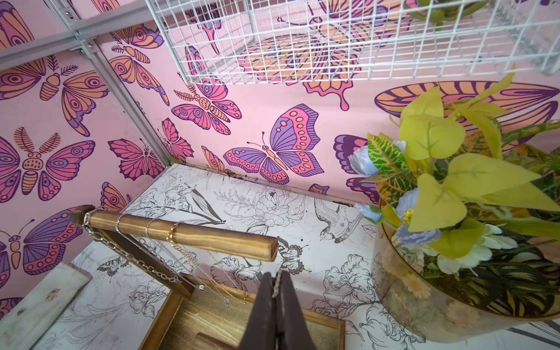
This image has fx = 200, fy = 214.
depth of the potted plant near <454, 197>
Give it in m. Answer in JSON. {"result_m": 0.130}
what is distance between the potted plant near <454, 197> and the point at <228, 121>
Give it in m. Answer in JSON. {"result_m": 0.456}
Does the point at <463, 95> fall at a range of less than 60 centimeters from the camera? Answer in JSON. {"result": true}
